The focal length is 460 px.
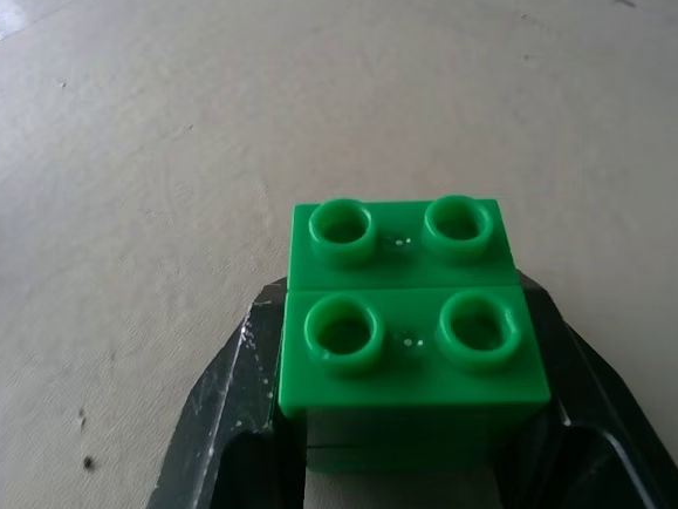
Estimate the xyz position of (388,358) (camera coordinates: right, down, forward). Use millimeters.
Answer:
(7, 14, 62)

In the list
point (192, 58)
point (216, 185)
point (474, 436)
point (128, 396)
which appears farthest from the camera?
point (192, 58)

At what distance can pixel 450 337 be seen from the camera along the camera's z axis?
6.0cm

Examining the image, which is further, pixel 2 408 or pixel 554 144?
pixel 554 144

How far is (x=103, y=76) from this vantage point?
155 mm

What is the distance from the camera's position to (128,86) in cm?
15.2

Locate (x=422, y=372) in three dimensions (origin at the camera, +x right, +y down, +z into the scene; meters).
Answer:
(0.011, 0.016, 0.061)

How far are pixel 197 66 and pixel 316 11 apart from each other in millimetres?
51

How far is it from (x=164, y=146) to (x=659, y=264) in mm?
132

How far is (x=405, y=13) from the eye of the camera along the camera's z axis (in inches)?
6.62

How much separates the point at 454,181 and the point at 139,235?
3.23 inches

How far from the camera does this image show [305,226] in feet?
0.250

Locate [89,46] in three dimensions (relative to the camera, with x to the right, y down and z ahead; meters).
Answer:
(-0.090, -0.075, 0.166)

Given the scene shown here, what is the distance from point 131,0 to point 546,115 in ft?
0.533

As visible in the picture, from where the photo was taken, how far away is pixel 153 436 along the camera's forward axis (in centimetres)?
8.7

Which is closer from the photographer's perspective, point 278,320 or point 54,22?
point 278,320

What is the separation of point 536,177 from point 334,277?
0.256 feet

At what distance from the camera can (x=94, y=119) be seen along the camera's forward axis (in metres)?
0.143

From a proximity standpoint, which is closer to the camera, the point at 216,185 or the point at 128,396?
the point at 128,396

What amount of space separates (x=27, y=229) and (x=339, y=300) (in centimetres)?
9.8

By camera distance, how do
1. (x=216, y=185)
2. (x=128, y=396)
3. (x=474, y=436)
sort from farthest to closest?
1. (x=216, y=185)
2. (x=128, y=396)
3. (x=474, y=436)

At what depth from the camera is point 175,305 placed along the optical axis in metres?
0.103

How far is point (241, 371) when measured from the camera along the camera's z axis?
0.213 ft
